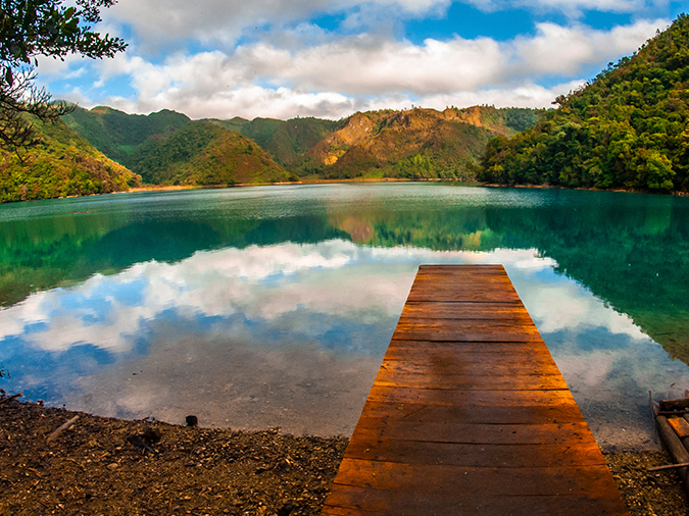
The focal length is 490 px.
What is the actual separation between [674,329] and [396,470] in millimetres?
9958

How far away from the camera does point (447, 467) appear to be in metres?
3.17

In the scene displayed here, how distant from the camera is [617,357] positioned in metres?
8.77

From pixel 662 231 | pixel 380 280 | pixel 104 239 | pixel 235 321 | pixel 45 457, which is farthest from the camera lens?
pixel 104 239

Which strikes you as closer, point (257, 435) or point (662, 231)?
point (257, 435)

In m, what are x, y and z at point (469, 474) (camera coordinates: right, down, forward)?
(0.80, 1.36, 3.07)

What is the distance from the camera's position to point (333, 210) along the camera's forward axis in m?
49.9

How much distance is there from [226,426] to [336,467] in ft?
6.86

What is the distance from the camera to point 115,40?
322 inches

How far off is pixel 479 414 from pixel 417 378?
34.9 inches

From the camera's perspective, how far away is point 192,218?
152 feet

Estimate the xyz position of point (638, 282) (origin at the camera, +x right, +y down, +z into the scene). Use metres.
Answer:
(9.61, 0.83, 14.99)

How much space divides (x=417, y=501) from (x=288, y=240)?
25948 mm

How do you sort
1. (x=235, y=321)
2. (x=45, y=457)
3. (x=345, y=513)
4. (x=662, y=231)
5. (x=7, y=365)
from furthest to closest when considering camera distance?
(x=662, y=231) > (x=235, y=321) > (x=7, y=365) > (x=45, y=457) > (x=345, y=513)

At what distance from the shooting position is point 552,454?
320cm

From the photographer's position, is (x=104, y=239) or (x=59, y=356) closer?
(x=59, y=356)

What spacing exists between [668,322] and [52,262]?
81.6ft

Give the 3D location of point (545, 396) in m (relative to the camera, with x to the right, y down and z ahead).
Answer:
(1.75, 1.19, 4.10)

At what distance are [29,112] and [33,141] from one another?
47 centimetres

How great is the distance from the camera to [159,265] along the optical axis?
2178cm

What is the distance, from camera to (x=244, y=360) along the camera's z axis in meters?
9.73

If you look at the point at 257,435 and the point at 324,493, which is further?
the point at 257,435

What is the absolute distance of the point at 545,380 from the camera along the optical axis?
4.41 metres
